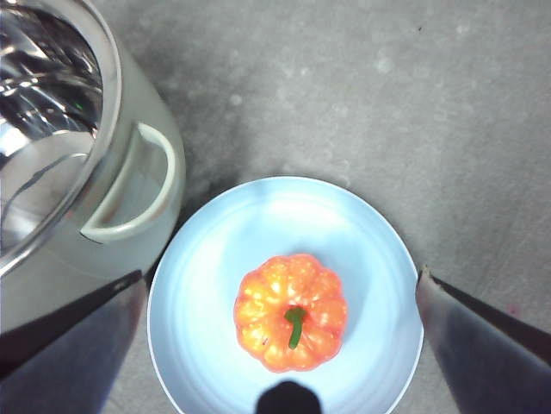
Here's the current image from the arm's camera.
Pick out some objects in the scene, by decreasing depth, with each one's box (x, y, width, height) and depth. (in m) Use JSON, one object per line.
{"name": "light blue plate", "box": [148, 177, 275, 237], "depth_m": 0.296}
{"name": "orange pumpkin", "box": [234, 254, 113, 118], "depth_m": 0.248}
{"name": "white metal pot", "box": [0, 0, 185, 334], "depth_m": 0.207}

